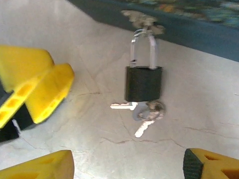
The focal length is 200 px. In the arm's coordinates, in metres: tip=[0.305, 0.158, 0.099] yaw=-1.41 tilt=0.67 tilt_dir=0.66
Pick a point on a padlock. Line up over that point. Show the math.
Padlock: at (142, 83)
Going straight down, the gripper lands at: (163, 136)
Offset right in the image ≈ -0.010 m
Offset up in the image ≈ 0.044 m
Image right, in the arm's axes = (cos(yaw), sin(yaw)) = (cos(-1.41), sin(-1.41)) = (0.160, -0.987)
Image up, in the arm's axes = (-sin(yaw), cos(yaw)) = (0.987, 0.160)
Move = offset right × image right + offset up × image up = -0.010 × (0.160, -0.987) + 0.044 × (0.987, 0.160) = (0.042, 0.017) m
Target = tip + move = (0.305, 0.158) + (0.042, 0.017) = (0.347, 0.175) m
Distance to move = √(0.042² + 0.017²) = 0.045 m
Lined up already (within 0.02 m)? 0.045 ≥ 0.02, so no
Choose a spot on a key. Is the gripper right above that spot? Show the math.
Key: at (142, 127)
Going straight down, the gripper lands at: (163, 136)
Offset right in the image ≈ -0.019 m
Offset up in the image ≈ 0.008 m
Image right, in the arm's axes = (cos(yaw), sin(yaw)) = (cos(-1.41), sin(-1.41)) = (0.160, -0.987)
Image up, in the arm's axes = (-sin(yaw), cos(yaw)) = (0.987, 0.160)
Move = offset right × image right + offset up × image up = -0.019 × (0.160, -0.987) + 0.008 × (0.987, 0.160) = (0.005, 0.020) m
Target = tip + move = (0.305, 0.158) + (0.005, 0.020) = (0.310, 0.178) m
Distance to move = √(0.005² + 0.020²) = 0.021 m
Lined up (within 0.02 m)? 0.021 ≥ 0.02, so no
